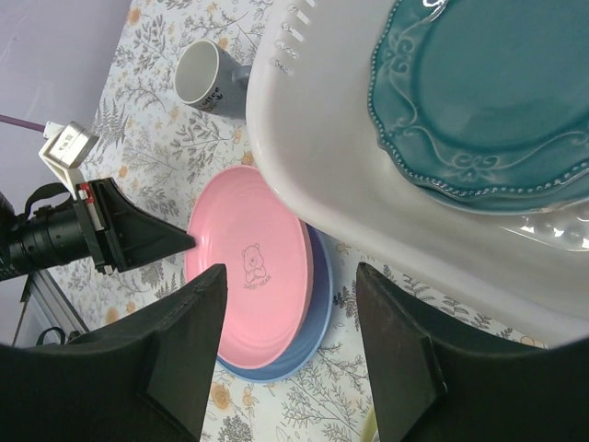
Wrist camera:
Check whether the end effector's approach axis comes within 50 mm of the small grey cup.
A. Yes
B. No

B

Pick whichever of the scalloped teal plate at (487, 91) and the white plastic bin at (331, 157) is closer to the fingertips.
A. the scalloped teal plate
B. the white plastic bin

B

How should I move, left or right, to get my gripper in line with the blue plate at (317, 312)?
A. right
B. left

A

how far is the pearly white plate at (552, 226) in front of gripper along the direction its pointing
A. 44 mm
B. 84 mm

B

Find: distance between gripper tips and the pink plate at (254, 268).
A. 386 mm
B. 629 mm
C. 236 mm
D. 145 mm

C

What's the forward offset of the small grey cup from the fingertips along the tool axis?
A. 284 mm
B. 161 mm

A

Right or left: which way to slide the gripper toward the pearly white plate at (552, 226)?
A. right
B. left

A

